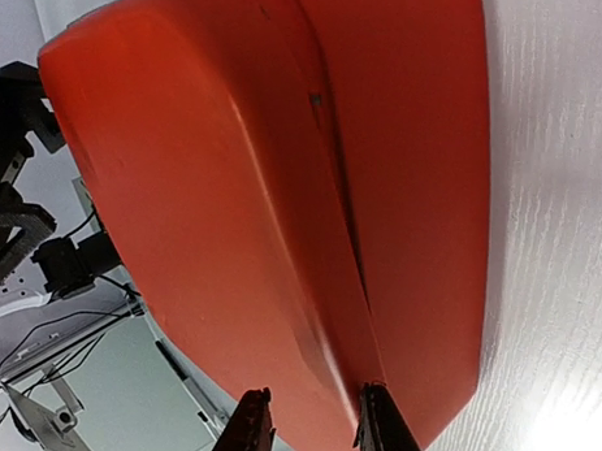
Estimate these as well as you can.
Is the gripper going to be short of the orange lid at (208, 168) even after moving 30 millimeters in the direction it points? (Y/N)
N
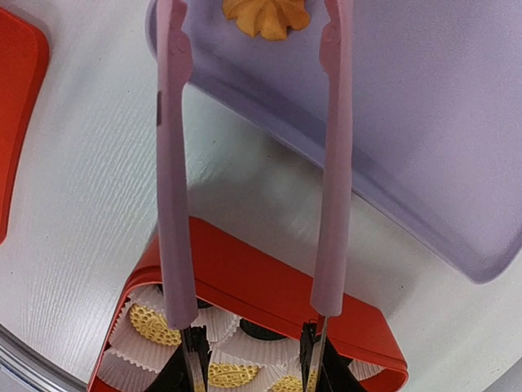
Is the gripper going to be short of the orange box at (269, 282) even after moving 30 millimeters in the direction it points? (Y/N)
Y
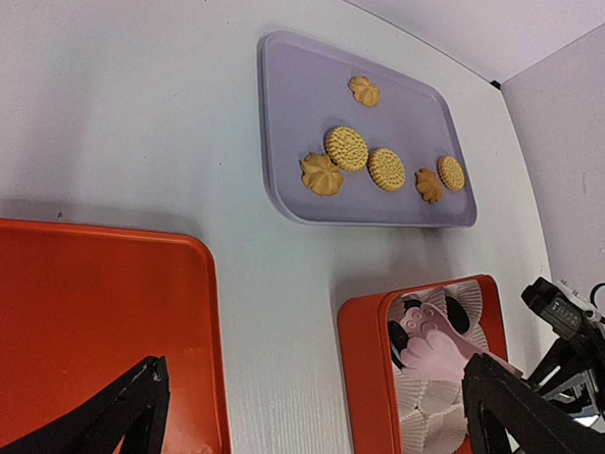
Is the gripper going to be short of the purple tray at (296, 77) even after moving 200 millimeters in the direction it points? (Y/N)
Y
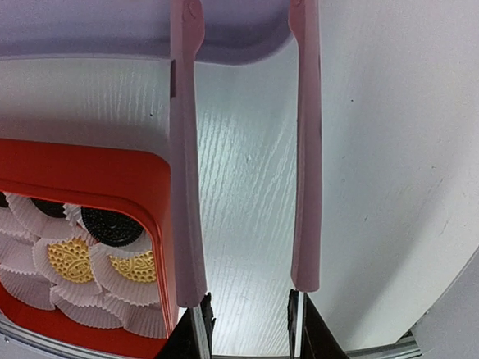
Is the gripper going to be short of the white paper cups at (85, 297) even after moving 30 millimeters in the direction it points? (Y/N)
Y
